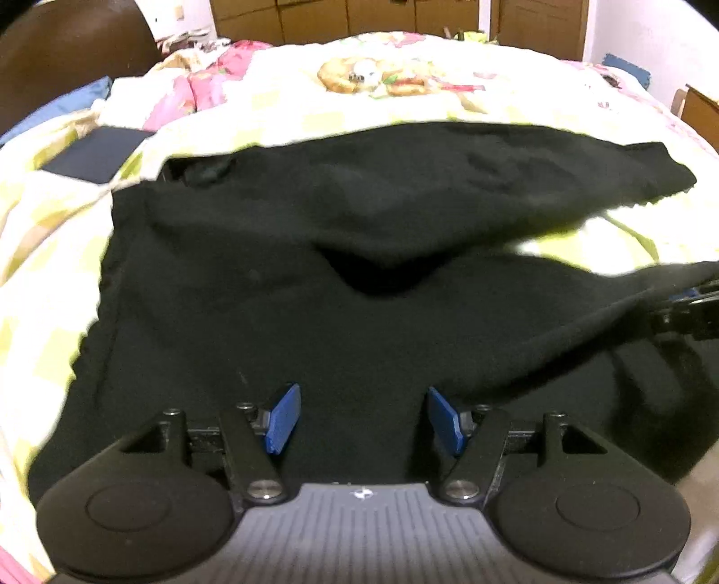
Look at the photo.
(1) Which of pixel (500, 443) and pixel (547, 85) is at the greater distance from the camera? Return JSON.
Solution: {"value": "pixel (547, 85)"}
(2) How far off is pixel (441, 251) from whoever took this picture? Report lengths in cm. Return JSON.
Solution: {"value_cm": 21.5}
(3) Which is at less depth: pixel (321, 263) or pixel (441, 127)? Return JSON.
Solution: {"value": "pixel (321, 263)"}
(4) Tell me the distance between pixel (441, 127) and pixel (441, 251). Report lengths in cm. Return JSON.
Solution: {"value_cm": 21.1}
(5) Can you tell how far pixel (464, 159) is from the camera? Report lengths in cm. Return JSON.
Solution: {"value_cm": 29.5}
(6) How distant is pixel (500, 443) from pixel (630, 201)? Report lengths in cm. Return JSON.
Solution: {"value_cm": 36.2}
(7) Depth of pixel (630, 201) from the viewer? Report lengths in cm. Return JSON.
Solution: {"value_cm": 26.9}
